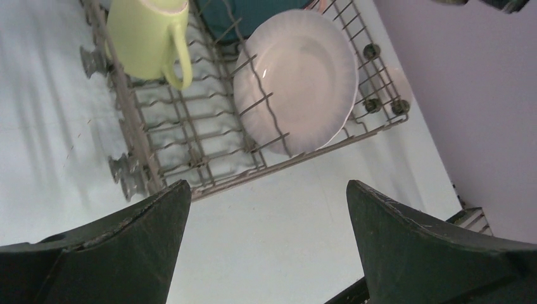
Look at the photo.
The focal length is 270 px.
xyz of the yellow-green mug relative to the camera, in cm, axes x forward, y right, z up.
Answer: [28.1, -12.6, 12.2]
